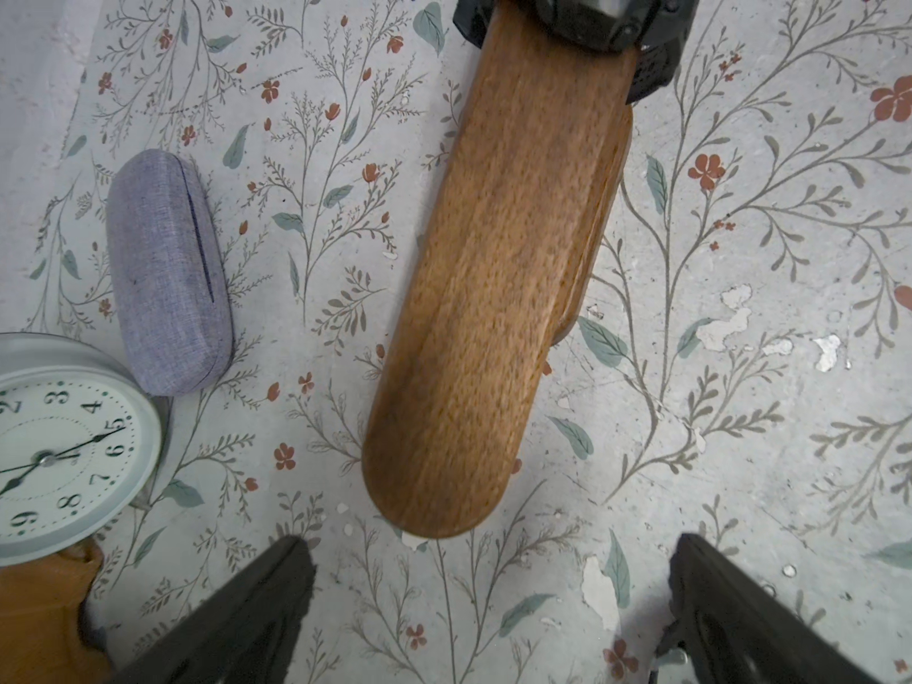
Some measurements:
**Based on the image, should the gripper go right or left to steer clear of the pouch?**
right

**From the pouch near [163, 245] to the alarm clock near [68, 419]: what is the 3D move in camera-relative left/right, up/down and forward/back? (Unit: centimetres)**
3.4 to the left; 9.2 down; 2.0 back

